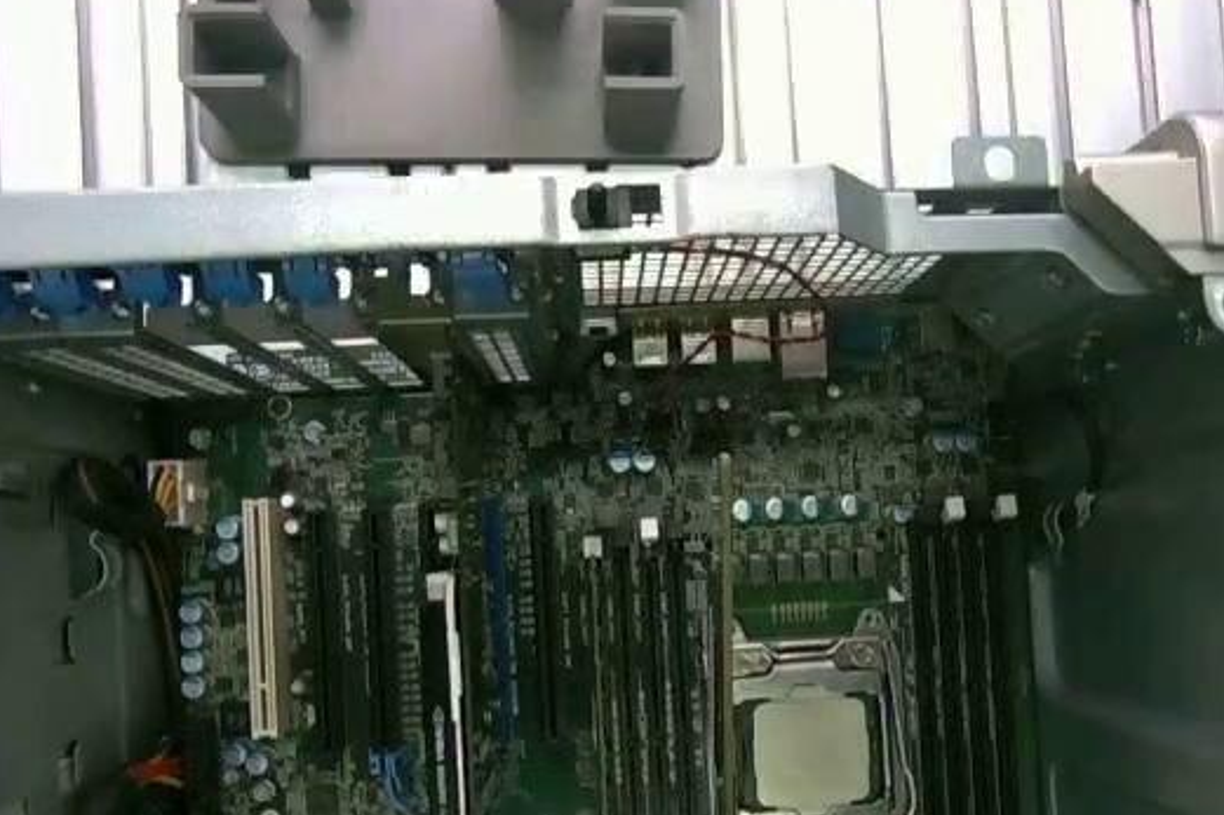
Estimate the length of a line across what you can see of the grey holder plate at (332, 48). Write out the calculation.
True size ≈ 20.2 cm
Edge pixels: (182, 48), (720, 48)
Size in pixels = 720 - 182 = 538 px
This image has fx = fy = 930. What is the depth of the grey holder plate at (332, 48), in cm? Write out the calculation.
Depth = focal length × true size / size in pixels = 930 × 20.2 / 538 = 34.9 cm
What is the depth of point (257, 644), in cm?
33.0
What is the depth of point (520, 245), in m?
0.21
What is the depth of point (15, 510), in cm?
26.1
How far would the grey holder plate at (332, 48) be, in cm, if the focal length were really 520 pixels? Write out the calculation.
Depth = focal length × true size / size in pixels = 520 × 20.2 / 538 = 19.5 cm
